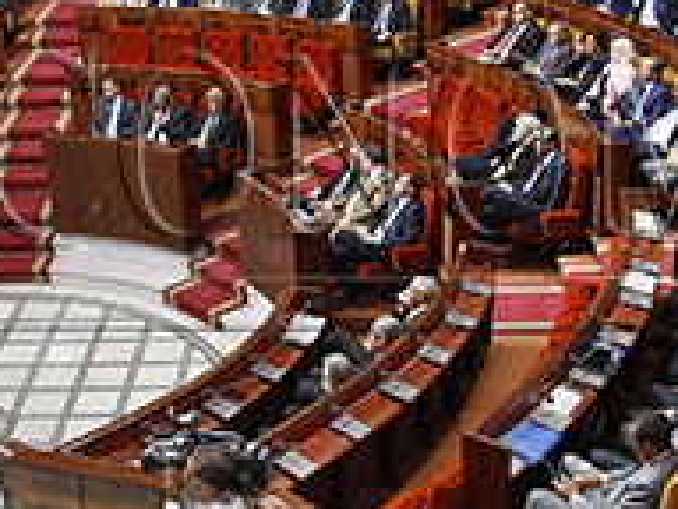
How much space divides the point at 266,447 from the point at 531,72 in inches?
127

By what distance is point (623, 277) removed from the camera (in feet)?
15.3

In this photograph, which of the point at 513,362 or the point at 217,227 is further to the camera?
the point at 217,227

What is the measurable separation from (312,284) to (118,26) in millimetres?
3195

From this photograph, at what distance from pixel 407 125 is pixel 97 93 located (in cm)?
195

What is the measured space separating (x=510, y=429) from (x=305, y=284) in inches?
87.1

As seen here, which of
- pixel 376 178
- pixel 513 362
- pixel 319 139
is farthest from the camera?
pixel 319 139

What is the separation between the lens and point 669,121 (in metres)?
5.87

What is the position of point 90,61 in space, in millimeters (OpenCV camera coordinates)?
(-1638, -1274, 8265)

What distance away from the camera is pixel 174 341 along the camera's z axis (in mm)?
6484

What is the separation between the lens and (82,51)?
338 inches

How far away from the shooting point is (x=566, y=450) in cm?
388

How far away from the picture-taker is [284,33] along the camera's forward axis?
25.3 ft

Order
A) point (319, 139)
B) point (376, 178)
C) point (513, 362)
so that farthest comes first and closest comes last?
point (319, 139) > point (376, 178) > point (513, 362)

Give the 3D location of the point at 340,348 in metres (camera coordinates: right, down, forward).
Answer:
(0.01, 0.36, 5.00)

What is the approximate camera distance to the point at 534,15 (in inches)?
288

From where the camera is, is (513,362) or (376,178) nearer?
(513,362)

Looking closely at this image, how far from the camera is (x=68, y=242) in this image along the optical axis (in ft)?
24.1

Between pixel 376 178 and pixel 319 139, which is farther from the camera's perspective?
pixel 319 139

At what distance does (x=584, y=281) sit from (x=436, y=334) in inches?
31.1

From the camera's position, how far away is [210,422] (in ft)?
14.3

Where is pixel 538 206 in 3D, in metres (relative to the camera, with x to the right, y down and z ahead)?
(0.92, -0.22, 5.80)

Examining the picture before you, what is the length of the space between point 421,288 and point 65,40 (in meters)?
4.99
